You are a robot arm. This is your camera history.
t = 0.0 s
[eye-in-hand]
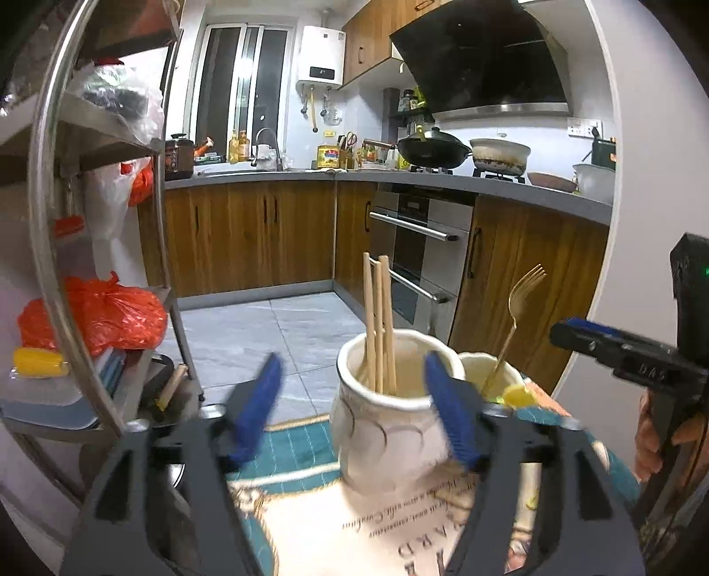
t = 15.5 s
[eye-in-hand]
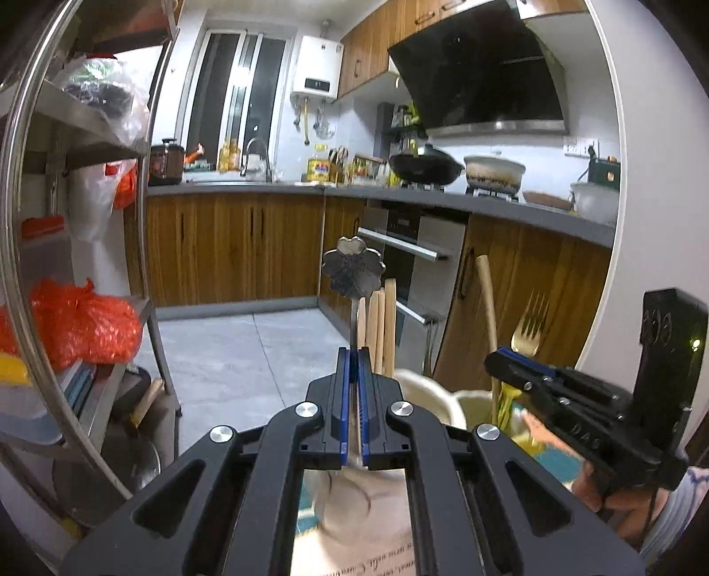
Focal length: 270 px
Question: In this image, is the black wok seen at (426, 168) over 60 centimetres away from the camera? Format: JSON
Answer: {"value": true}

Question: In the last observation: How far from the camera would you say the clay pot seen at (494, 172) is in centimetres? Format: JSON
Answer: {"value_cm": 77.6}

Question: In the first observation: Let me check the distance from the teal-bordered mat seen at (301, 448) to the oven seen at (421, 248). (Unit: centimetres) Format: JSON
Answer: {"value_cm": 82.8}

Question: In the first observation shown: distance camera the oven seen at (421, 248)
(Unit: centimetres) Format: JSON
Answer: {"value_cm": 94.1}

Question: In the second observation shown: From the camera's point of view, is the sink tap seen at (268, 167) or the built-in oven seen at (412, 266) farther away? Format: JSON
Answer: {"value": "sink tap"}

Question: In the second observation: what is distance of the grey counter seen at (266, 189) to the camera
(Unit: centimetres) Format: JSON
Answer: {"value_cm": 137.9}

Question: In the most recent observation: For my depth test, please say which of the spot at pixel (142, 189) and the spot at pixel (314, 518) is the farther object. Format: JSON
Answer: {"value": "spot at pixel (142, 189)"}

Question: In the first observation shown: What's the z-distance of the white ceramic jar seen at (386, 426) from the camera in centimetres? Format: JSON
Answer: {"value_cm": 14.6}

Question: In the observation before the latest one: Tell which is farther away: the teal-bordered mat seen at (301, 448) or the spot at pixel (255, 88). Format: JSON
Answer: {"value": "spot at pixel (255, 88)"}

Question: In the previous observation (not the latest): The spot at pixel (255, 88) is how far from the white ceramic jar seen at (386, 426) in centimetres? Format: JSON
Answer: {"value_cm": 238.7}

